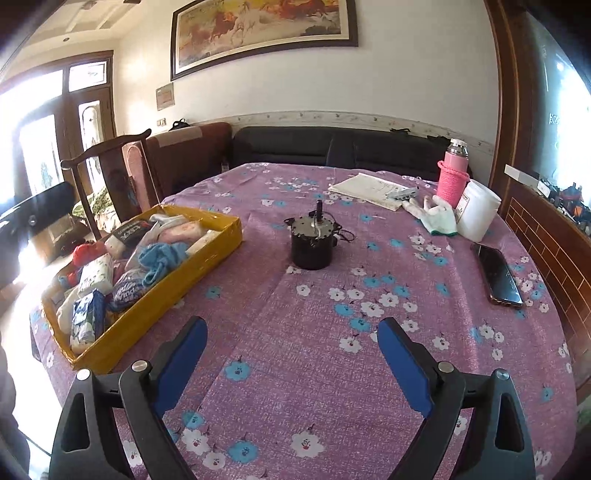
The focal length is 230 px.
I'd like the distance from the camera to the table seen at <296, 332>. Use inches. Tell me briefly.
I'd say 8.8 inches.

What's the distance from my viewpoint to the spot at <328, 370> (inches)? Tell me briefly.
Around 7.4 inches.

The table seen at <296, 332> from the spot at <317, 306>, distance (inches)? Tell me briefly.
About 1.7 inches apart.

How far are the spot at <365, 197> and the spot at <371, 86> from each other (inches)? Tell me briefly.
Estimated: 56.8 inches.

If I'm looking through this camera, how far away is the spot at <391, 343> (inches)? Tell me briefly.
3.6 inches or so.

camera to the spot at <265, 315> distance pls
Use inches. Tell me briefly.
Around 9.6 inches.

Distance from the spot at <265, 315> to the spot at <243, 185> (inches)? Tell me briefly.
roughly 18.8 inches

